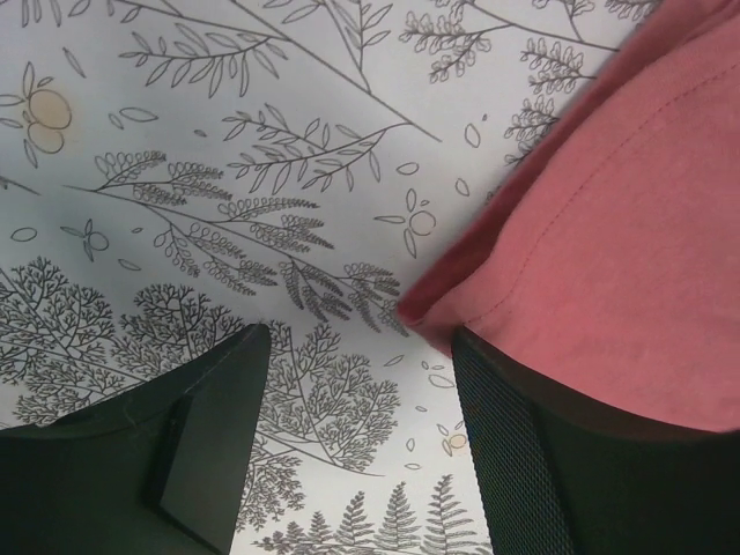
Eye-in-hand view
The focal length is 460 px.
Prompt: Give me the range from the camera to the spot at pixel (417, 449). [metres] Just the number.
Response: 0.181

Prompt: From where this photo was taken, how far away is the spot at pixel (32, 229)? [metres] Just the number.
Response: 0.129

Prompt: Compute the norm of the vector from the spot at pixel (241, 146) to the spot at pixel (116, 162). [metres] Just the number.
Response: 0.035

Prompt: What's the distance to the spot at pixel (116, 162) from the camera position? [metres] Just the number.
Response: 0.124

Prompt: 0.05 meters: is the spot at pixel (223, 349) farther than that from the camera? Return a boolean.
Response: True

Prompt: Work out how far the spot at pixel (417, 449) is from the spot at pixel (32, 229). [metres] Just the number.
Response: 0.153

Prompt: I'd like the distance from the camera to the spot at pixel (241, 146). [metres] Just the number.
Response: 0.126

